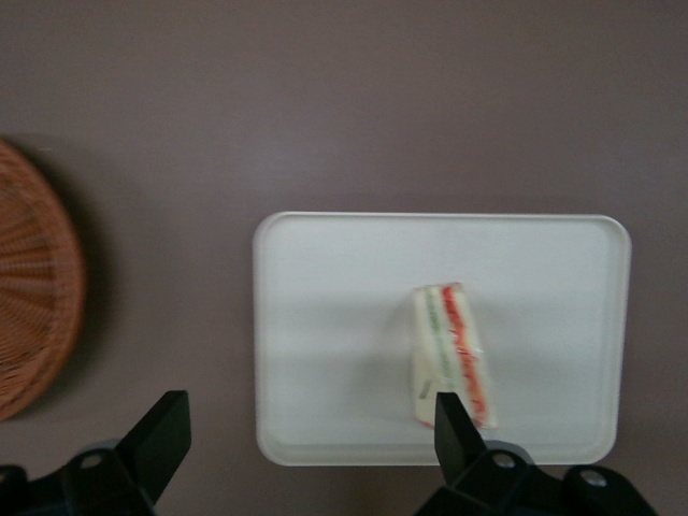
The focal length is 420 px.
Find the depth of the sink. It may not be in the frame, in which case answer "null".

null

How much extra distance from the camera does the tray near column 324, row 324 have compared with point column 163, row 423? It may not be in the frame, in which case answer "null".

12.0 inches

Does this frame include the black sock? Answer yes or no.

no

